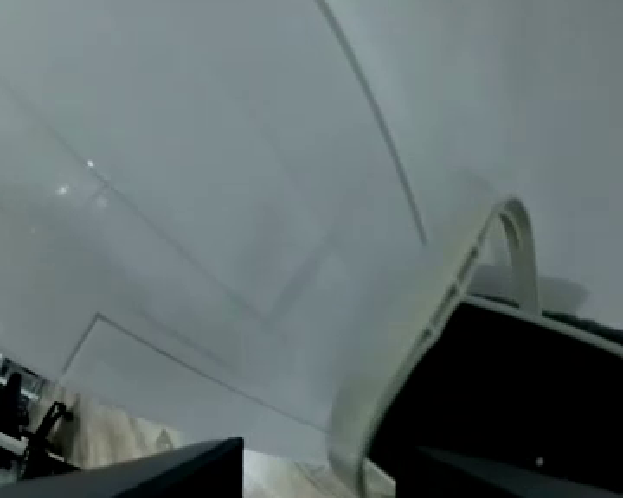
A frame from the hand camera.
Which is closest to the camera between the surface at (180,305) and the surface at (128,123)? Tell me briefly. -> The surface at (128,123) is closest.
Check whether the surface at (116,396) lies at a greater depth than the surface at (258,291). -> no
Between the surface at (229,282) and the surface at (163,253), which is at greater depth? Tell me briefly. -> Farther: the surface at (229,282)
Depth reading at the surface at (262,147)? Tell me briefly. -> 0.158 metres.
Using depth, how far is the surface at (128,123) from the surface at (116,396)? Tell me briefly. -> Around 0.136 metres, point to point.
